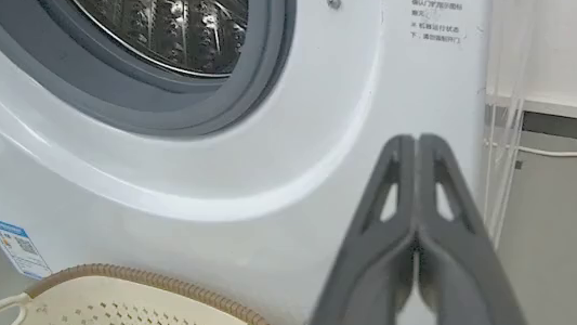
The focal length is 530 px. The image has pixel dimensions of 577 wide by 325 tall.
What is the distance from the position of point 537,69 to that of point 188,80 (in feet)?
1.866

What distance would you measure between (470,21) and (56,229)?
55.1 centimetres

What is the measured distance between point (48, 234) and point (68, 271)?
0.288 ft

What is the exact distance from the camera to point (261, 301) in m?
0.563

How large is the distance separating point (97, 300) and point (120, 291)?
0.109 feet

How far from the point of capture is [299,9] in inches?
13.66

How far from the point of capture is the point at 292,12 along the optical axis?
0.356 meters

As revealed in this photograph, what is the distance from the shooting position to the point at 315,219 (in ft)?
1.437

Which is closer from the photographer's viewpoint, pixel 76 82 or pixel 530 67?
pixel 76 82

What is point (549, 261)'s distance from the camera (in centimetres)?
68.1

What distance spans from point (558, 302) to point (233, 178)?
0.447 metres

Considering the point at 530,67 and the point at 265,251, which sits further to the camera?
the point at 530,67

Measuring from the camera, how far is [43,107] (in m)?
0.561

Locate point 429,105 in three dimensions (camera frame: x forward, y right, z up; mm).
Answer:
(318, 86, 35)

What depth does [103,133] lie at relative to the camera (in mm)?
543

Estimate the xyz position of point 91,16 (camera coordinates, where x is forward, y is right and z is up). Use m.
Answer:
(0.581, -0.198, 0.150)

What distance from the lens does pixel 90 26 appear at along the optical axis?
57.6cm

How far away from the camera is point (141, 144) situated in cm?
52.4

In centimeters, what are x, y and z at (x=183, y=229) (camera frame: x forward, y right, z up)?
(54.0, -9.7, -6.2)
